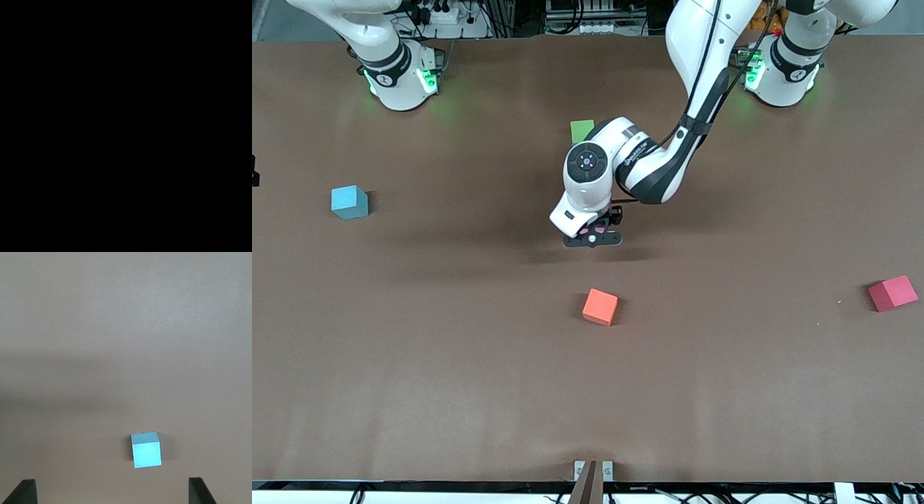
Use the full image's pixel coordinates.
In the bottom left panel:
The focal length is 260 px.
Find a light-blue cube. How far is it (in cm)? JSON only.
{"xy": [146, 450], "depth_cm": 58.5}
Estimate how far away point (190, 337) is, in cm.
58.1
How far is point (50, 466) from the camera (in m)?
0.648
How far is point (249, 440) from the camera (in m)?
0.645
